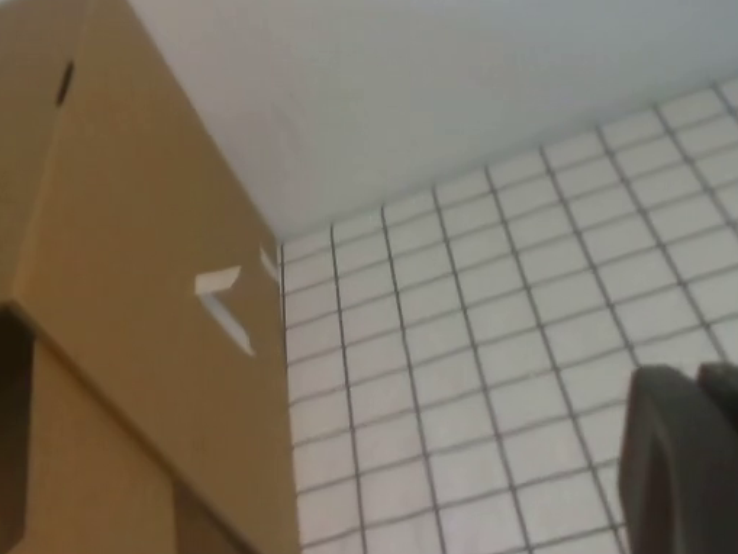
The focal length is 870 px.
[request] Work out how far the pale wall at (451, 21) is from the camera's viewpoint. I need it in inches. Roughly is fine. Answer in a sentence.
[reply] The distance between the lens and the pale wall at (451, 21) is 25 inches.
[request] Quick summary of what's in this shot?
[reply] A tilted, slightly blurry view of a brown cardboard structure next to a white surface with a dark grid, with a pale wall behind and a dark gripper part at the lower right.
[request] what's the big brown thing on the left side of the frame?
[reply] looks like a cardboard box
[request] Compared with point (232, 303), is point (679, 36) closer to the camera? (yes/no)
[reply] no
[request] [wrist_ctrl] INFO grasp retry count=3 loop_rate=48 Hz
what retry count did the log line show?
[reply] 3 retries
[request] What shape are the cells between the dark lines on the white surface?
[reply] They are roughly square, skewed a bit by the camera angle.
